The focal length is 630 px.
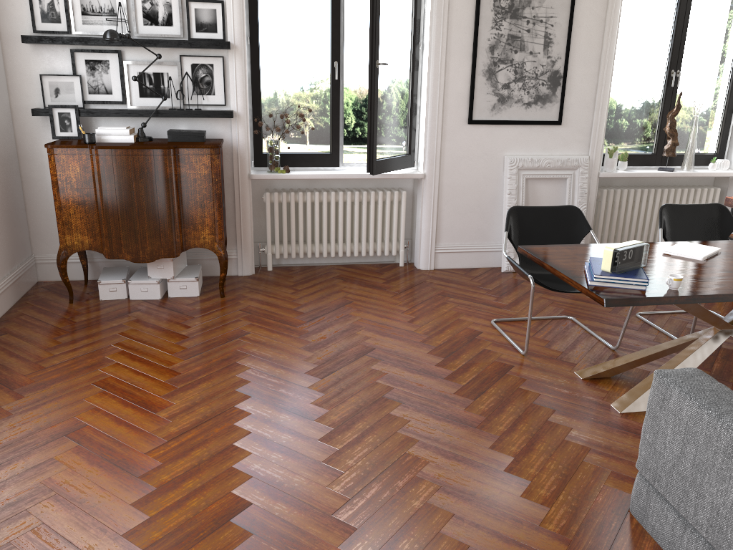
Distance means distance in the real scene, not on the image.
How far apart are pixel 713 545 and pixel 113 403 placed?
2.86m

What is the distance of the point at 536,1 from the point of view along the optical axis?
541 cm

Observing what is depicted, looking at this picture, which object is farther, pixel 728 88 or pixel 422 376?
pixel 728 88

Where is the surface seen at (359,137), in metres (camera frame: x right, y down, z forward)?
(-0.09, -2.10, 8.83)

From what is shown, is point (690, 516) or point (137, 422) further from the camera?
point (137, 422)

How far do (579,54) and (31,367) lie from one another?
5.00 m

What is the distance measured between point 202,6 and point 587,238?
13.2ft

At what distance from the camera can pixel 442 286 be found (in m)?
5.50

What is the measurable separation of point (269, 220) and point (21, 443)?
10.2 ft

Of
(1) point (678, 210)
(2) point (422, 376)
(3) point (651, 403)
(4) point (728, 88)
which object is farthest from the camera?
(4) point (728, 88)

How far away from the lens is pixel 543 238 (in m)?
4.47

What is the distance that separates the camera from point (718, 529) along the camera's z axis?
2.13 m

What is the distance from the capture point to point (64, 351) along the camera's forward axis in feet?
13.3

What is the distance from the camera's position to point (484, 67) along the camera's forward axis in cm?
551

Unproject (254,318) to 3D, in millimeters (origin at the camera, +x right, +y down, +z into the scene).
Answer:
(-827, 217, 4685)

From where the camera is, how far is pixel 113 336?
4.30 metres

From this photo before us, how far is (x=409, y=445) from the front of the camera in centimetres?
309

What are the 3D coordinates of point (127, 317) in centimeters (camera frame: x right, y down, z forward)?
(-175, 21, 465)

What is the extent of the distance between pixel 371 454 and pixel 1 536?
5.06ft

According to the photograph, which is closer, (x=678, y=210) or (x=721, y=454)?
(x=721, y=454)

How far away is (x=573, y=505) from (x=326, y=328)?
2278 millimetres

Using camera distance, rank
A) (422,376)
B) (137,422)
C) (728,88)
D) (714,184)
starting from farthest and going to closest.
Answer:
(714,184), (728,88), (422,376), (137,422)

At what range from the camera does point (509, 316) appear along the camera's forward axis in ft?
15.8
